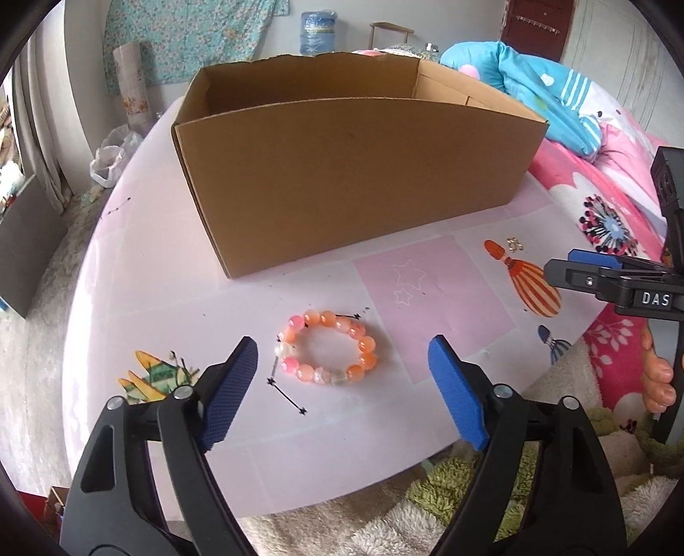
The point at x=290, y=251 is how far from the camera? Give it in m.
0.17
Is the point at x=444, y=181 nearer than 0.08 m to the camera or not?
no
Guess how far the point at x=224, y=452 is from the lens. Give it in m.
0.11
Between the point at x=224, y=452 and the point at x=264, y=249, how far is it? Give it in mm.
125
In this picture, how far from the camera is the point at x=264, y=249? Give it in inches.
6
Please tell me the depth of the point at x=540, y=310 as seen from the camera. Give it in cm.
17
